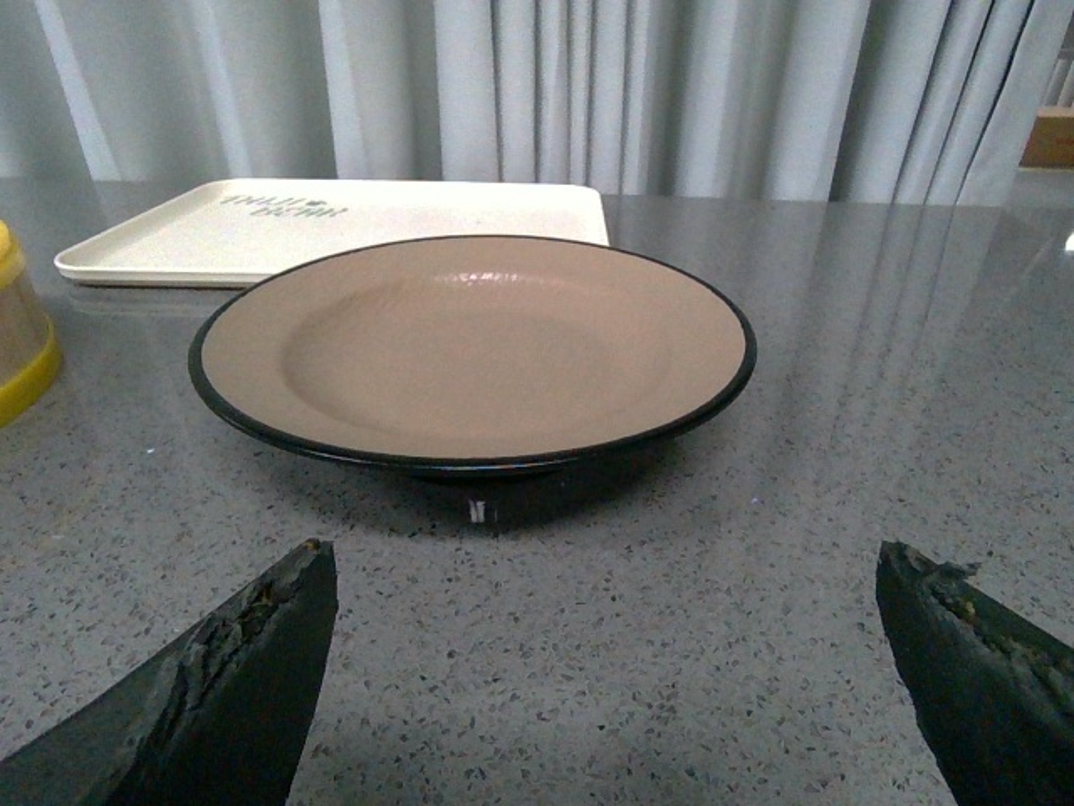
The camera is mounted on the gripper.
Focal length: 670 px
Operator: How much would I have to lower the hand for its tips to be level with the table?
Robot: 8.7 cm
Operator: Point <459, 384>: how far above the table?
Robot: 1.6 cm
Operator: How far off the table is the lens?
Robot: 15.8 cm
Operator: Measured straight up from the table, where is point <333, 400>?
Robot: 1.8 cm
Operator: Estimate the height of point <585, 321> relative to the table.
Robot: 2.8 cm
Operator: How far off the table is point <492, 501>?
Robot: 0.0 cm
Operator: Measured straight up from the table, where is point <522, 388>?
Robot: 1.6 cm
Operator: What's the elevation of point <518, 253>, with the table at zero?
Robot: 4.8 cm
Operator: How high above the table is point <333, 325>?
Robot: 3.1 cm
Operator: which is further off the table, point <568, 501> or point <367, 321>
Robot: point <367, 321>
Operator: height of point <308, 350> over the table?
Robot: 2.9 cm
